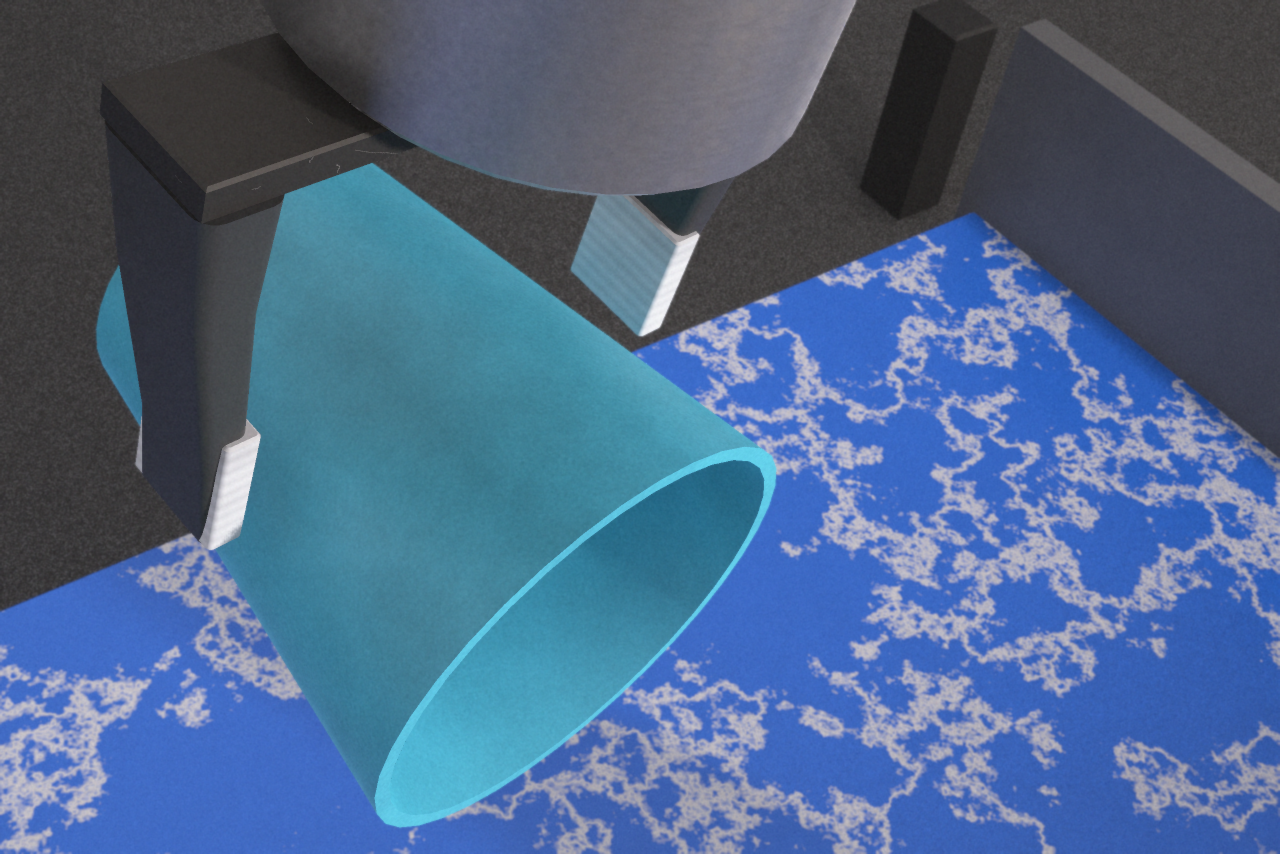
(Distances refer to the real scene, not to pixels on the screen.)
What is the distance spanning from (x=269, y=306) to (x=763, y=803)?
0.47 metres

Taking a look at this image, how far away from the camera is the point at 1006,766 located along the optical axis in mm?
739

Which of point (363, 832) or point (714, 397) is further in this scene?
point (714, 397)

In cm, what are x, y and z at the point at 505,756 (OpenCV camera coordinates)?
(-2.6, 6.3, 33.1)

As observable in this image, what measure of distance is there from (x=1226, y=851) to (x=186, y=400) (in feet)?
1.97

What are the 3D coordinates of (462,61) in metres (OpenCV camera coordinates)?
(-0.021, -0.044, 0.208)

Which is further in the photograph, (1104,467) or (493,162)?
(1104,467)

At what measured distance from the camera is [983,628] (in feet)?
2.60

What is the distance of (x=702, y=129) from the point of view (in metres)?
0.22

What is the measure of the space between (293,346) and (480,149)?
0.08 metres

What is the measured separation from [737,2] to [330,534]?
0.12 meters

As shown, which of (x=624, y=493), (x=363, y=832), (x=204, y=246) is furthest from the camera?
(x=363, y=832)

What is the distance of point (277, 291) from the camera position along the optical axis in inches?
11.51

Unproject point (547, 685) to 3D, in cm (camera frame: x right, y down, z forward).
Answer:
(-1.8, 5.1, 34.1)

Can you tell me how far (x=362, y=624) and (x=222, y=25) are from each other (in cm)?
198.3

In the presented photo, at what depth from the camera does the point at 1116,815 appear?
2.393 feet

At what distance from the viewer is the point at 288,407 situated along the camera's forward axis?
0.931 feet

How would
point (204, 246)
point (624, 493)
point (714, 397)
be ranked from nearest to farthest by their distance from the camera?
point (204, 246) → point (624, 493) → point (714, 397)

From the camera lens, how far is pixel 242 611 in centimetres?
73.6

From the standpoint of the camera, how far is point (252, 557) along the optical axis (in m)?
0.29

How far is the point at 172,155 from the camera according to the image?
20.9cm

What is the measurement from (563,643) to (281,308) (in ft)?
0.31

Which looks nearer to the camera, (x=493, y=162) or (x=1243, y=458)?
(x=493, y=162)
